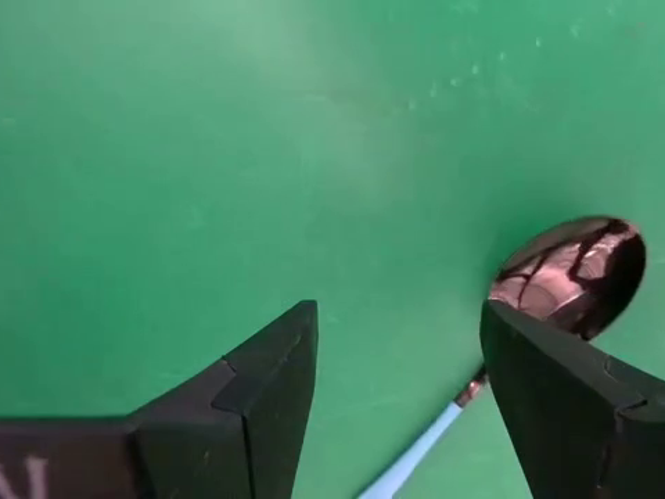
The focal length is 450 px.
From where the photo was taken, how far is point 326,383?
0.201 metres

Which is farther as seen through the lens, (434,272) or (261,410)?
(434,272)

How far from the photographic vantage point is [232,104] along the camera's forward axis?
20.3 cm

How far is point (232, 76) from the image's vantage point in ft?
0.663

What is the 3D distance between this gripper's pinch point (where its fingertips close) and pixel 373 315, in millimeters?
83

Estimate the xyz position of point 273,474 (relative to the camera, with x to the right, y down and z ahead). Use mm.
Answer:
(-9, 36, 72)

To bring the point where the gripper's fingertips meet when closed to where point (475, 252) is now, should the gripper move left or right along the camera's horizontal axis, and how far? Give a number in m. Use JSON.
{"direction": "right", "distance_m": 0.038}

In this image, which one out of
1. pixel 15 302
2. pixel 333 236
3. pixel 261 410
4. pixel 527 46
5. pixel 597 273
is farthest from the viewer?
pixel 15 302

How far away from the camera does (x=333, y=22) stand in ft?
0.605

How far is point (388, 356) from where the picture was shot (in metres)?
0.191

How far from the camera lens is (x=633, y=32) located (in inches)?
5.86

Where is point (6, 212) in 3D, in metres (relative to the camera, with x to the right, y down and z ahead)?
(-0.175, -0.020, 0.255)

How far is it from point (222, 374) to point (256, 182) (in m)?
0.143

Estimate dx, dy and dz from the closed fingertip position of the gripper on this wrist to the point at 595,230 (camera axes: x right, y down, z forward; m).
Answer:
(0.067, -0.024, 0.033)

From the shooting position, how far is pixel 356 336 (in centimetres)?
19.4

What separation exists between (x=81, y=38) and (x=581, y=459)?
0.867 ft

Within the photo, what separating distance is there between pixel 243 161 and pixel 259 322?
7.3 centimetres

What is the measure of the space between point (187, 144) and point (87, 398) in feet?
0.478

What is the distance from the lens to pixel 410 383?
0.619 ft

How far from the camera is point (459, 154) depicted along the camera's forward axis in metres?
0.173

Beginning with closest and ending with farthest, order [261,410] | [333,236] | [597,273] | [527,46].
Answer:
[261,410], [597,273], [527,46], [333,236]

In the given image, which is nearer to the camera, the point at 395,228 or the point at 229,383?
the point at 229,383

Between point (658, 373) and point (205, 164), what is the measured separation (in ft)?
0.671

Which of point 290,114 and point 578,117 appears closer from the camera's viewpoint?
point 578,117

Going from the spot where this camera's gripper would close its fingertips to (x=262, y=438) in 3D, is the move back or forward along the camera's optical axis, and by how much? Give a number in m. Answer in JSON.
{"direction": "back", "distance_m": 0.043}

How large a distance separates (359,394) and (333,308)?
0.039 metres

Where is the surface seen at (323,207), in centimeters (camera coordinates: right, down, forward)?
(-0.3, -1.8, 19.4)
